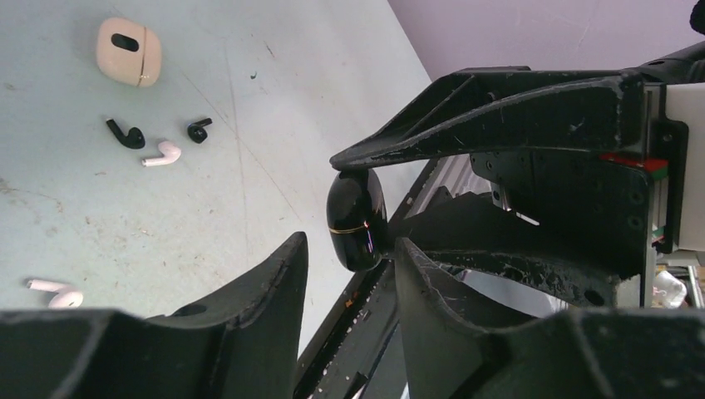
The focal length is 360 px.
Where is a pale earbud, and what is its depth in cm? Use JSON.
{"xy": [167, 147], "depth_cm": 30.3}
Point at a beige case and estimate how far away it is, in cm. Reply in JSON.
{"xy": [130, 61], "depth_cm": 28.4}
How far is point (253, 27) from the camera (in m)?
0.406
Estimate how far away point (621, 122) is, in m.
0.103
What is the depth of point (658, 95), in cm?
11.1
